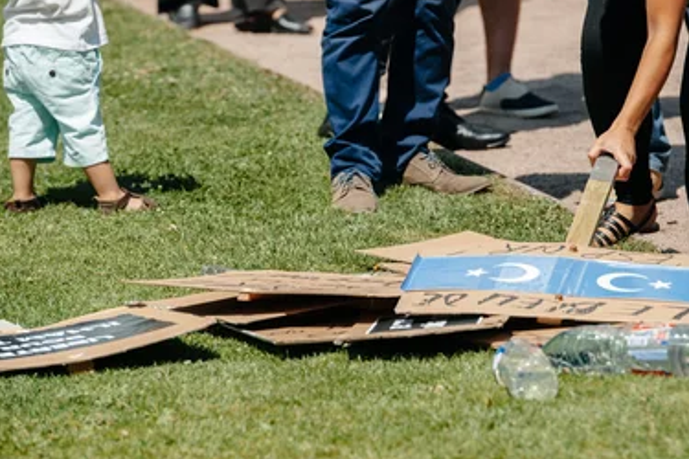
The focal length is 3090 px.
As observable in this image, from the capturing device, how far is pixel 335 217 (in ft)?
36.3

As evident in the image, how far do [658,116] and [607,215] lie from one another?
1.44 meters

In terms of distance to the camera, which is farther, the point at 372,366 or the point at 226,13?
the point at 226,13

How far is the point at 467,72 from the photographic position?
17630mm

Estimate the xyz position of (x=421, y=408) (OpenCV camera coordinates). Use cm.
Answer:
(18, 42, 727)

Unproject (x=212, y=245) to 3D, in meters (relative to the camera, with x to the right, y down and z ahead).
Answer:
(-0.45, 0.05, 10.45)

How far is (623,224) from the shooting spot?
10.5m

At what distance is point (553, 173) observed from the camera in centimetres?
1298

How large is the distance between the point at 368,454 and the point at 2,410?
117 centimetres

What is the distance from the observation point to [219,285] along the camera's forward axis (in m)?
8.48

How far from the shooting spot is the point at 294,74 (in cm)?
1735

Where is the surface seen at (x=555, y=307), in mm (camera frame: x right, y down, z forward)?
(542, 200, 7921)

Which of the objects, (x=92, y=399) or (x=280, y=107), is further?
(x=280, y=107)

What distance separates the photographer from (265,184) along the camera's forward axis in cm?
1223

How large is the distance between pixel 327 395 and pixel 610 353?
0.72m

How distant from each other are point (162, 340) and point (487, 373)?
1.00m

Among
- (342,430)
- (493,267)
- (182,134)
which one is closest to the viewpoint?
(342,430)

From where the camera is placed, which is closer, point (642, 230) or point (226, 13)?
point (642, 230)

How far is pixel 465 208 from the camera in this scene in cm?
1124

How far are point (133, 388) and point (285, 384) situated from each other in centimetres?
38

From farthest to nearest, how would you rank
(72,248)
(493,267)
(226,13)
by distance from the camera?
(226,13) > (72,248) > (493,267)

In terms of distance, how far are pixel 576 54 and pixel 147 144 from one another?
5.37 m

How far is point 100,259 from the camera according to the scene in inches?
404
